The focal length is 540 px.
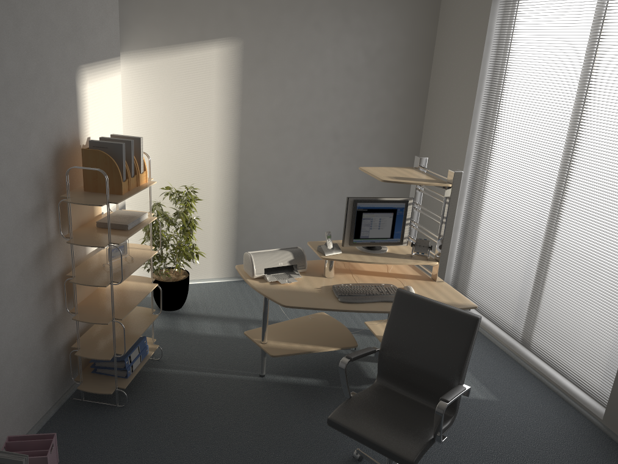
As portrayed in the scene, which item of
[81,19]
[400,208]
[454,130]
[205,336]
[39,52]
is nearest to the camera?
[39,52]

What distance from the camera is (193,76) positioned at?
15.6 ft

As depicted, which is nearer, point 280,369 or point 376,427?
point 376,427

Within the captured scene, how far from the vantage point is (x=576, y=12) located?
3.99 metres

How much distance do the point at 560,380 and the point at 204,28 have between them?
13.3ft

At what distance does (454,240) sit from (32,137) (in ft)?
12.5

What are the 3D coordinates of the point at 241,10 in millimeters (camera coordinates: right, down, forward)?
(-584, -1925, 4709)

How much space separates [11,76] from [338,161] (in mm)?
3300

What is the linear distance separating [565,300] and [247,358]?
2.44 metres

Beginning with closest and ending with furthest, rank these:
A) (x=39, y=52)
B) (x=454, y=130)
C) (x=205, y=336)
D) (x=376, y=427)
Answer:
(x=376, y=427) → (x=39, y=52) → (x=205, y=336) → (x=454, y=130)

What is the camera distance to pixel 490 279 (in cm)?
484

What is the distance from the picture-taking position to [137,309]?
398cm

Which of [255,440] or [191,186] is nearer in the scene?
[255,440]

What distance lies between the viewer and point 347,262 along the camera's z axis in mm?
4245

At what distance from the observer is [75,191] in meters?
3.24

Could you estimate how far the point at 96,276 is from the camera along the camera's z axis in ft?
10.8

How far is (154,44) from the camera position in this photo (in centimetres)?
457

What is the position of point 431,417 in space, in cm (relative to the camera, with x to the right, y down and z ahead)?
(64, 98, 286)

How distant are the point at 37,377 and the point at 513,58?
4.34m

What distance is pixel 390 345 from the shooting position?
3030mm

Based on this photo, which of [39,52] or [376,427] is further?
[39,52]

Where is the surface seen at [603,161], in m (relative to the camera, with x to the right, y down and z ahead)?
(2.08, -0.50, 3.82)

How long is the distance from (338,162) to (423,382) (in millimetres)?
2983
